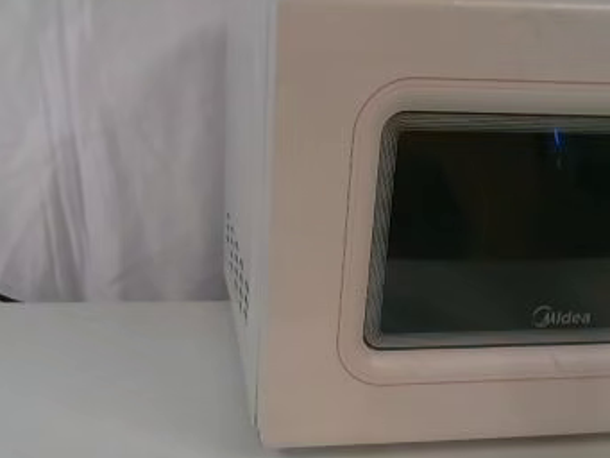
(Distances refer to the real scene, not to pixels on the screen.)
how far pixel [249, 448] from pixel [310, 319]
9.9cm.
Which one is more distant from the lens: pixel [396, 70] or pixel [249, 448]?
Pixel [249, 448].
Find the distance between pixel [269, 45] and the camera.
31.9cm.
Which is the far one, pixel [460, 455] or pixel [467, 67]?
Pixel [460, 455].
